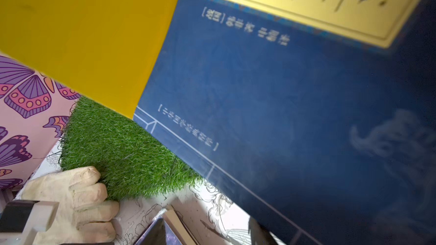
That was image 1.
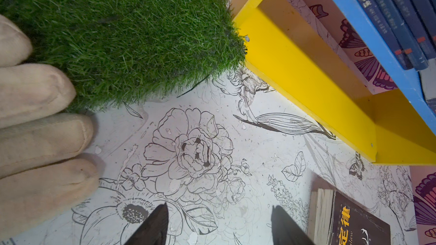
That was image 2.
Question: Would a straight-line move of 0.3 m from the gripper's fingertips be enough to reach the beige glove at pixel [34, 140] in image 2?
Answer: yes

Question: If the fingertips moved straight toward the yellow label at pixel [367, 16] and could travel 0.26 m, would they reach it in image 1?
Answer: yes

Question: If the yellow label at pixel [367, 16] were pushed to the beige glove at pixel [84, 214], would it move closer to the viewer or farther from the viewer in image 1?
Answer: farther

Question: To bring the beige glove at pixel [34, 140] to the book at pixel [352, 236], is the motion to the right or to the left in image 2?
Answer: right

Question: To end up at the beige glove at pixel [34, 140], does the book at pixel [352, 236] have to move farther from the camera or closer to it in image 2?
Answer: closer

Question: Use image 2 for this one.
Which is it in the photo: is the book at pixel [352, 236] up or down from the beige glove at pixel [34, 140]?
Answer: down

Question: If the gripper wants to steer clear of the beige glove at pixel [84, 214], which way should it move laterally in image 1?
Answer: right

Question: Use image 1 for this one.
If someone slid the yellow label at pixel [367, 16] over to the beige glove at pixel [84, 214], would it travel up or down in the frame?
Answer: down

